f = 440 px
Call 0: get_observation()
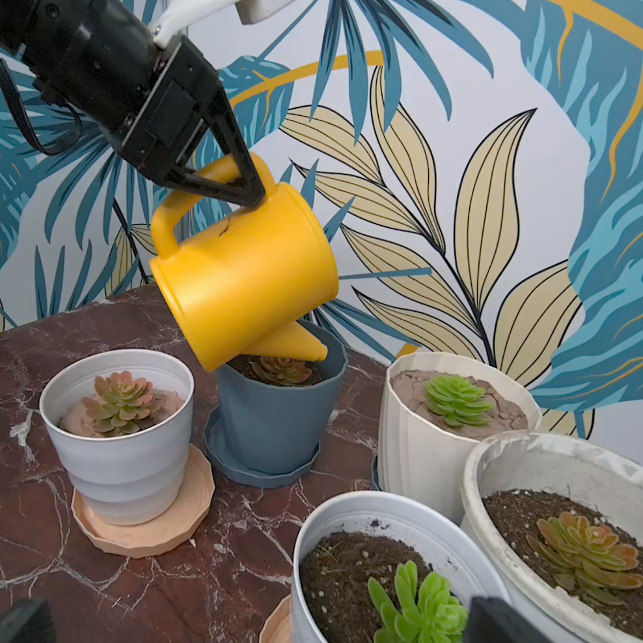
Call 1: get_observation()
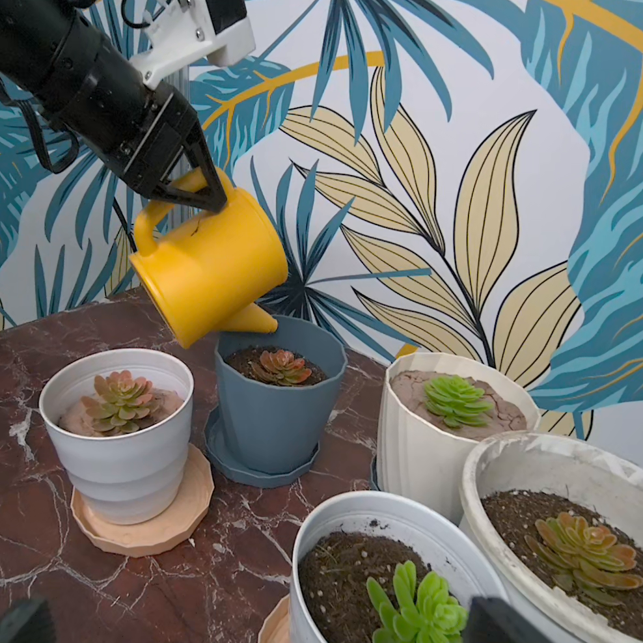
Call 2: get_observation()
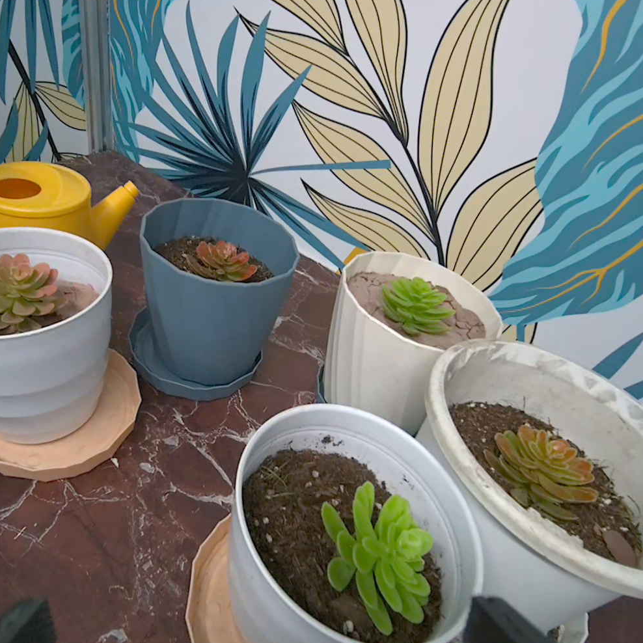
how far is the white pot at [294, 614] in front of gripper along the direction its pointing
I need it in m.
Roughly 0.059 meters ahead of the tips.

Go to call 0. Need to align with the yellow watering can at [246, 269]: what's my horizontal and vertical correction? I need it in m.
Go 0.011 meters to the left and 0.006 meters up.

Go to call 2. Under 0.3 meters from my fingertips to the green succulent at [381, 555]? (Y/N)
Y.

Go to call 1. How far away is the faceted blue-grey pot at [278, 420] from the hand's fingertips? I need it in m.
Looks like 0.321 meters.

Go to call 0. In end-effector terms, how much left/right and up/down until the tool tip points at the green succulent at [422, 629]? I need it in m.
0.091 meters to the right and 0.142 meters down should do it.

